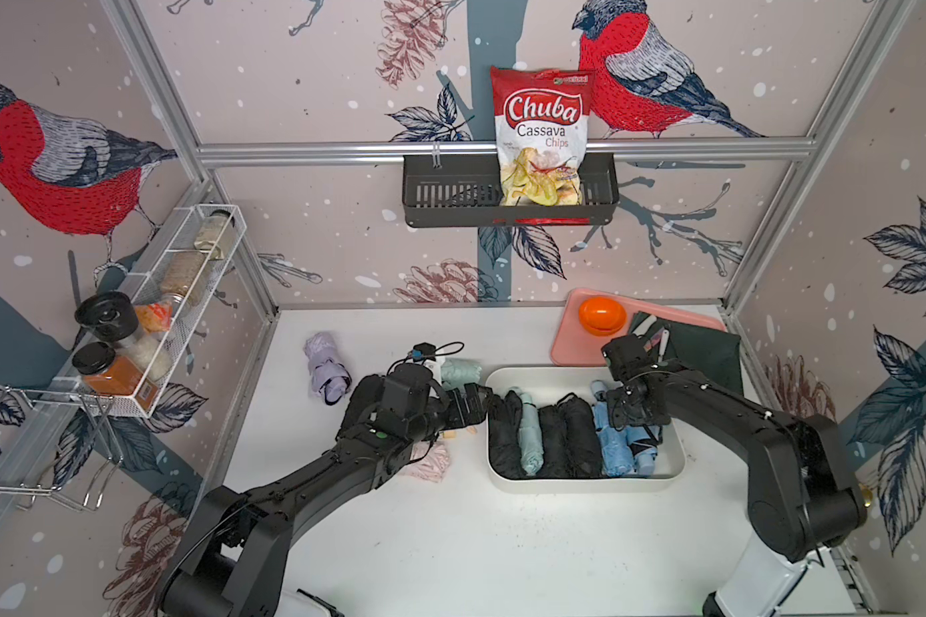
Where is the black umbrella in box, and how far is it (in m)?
(503, 436), 0.926 m
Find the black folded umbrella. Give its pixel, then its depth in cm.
(559, 445), 92.4 cm
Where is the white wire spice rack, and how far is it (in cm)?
(130, 347), 65.9 cm
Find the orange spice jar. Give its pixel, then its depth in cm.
(103, 372), 60.5 cm
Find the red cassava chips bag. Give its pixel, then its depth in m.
(543, 115), 0.827 m
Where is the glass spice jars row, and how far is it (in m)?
(182, 276), 0.779 m
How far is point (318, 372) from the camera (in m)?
1.061
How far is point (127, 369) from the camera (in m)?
0.638
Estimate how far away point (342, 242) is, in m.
1.149
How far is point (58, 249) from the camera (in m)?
0.686
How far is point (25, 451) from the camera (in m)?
0.573
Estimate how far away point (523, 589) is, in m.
0.841
